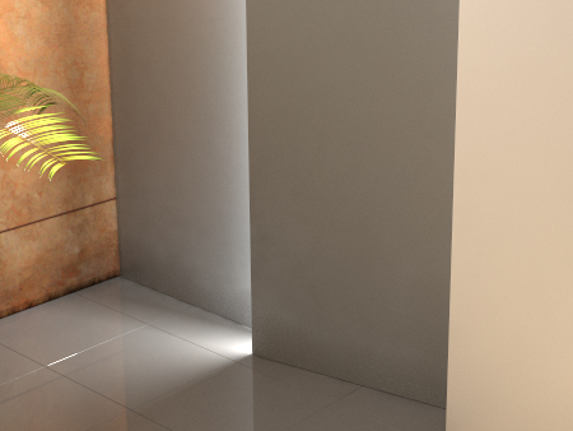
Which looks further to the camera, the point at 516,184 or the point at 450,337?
the point at 450,337

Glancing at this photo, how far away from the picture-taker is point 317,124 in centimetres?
315

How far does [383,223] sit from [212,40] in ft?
2.78

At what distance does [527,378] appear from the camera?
2711mm

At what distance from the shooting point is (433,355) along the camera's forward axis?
10.4 ft

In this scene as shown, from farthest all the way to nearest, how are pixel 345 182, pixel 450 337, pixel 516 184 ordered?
pixel 345 182, pixel 450 337, pixel 516 184

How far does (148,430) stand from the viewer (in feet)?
10.2

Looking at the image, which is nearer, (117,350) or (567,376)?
(567,376)

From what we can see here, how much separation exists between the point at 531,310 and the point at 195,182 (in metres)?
1.42

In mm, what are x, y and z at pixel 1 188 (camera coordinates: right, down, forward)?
(-917, -91, 3696)

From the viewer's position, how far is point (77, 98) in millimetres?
3832

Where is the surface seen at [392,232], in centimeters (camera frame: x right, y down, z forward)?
(29, 5, 312)

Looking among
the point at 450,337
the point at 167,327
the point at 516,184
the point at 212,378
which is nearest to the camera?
the point at 516,184

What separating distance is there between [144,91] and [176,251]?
0.56 m

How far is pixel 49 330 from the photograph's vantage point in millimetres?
3717

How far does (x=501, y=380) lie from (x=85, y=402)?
1203 mm

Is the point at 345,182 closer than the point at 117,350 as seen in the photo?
Yes

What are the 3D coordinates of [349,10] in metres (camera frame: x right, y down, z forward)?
(0.17, -0.55, 2.99)

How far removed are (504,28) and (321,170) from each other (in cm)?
84

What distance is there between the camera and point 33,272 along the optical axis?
3.87 m

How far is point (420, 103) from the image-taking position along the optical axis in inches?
116

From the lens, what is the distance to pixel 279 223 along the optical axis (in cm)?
333

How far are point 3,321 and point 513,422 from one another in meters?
1.80
